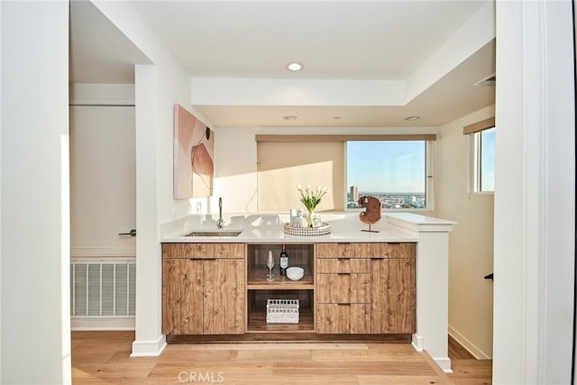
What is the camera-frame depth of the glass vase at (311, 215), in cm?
270.5
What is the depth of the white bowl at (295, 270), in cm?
249.8
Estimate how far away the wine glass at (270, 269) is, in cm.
253.3
